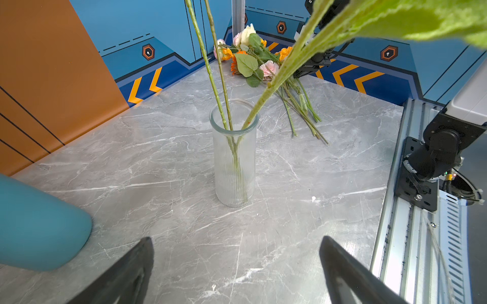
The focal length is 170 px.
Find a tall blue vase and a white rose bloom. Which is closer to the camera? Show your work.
Tall blue vase: at (44, 227), depth ≈ 25.1 cm
White rose bloom: at (249, 30), depth ≈ 70.9 cm
Comparison: 25.1 < 70.9
Closer: tall blue vase
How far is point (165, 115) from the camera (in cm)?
53.8
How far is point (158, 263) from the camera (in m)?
0.299
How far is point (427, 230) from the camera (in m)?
0.332
